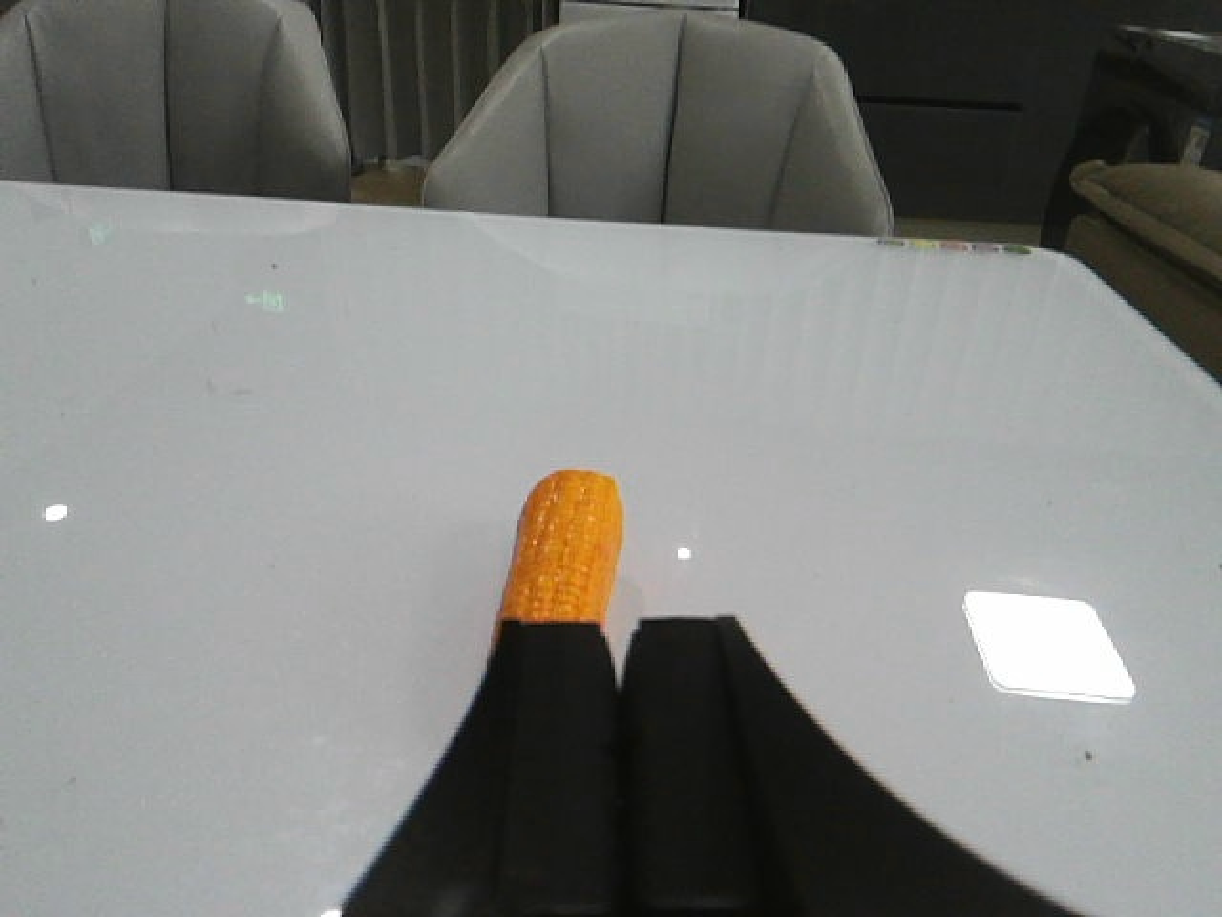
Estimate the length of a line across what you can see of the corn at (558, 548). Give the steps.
Actual size ≈ 4.0 cm
Opposite edges: (517, 540), (616, 559)
Apparent size = √((616 - 517)² + (559 - 540)²) = 101 px
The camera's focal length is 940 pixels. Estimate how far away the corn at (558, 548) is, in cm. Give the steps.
Depth = focal length · actual size / apparent size = 940 · 4.0 / 101 = 37.2 cm
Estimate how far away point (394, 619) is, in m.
0.385
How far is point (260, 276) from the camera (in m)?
0.726
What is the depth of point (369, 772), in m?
0.318
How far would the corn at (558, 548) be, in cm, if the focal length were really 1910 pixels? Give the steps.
Depth = focal length · actual size / apparent size = 1910 · 4.0 / 101 = 75.6 cm
